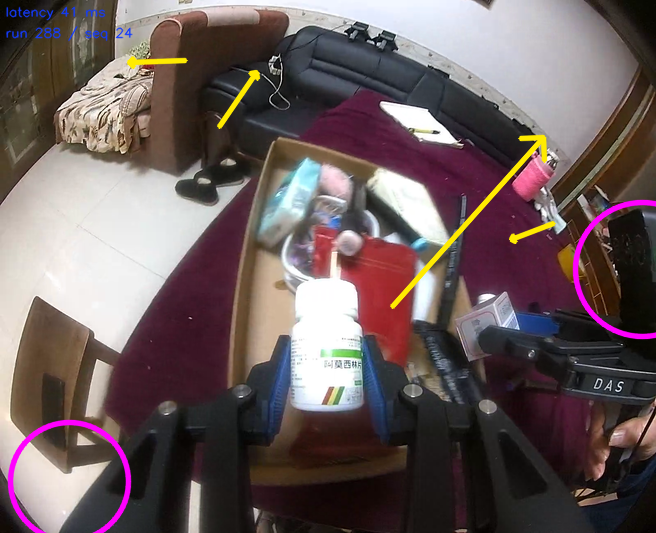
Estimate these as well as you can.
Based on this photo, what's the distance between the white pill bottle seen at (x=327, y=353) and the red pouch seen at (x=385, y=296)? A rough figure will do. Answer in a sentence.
The actual distance between the white pill bottle seen at (x=327, y=353) and the red pouch seen at (x=385, y=296) is close to 0.08m.
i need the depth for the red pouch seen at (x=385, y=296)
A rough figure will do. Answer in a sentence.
Along the camera's viewing axis, the red pouch seen at (x=385, y=296) is 0.16m out.
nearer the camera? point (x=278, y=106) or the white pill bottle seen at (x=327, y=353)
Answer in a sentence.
Out of point (x=278, y=106) and the white pill bottle seen at (x=327, y=353), closest to the camera is the white pill bottle seen at (x=327, y=353).
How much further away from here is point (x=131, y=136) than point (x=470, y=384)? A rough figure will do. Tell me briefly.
Measured from the camera, point (x=131, y=136) sits behind point (x=470, y=384) by 0.74m.
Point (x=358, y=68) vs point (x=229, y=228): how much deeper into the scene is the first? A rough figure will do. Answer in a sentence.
Seen from the camera, point (x=358, y=68) lies further off than point (x=229, y=228) by about 0.85m.
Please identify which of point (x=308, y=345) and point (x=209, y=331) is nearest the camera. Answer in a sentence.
Between point (x=308, y=345) and point (x=209, y=331), the lens is nearest to point (x=308, y=345).
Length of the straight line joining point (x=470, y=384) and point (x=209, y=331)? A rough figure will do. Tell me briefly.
Taking depth into account, point (x=470, y=384) and point (x=209, y=331) are 0.21m apart.
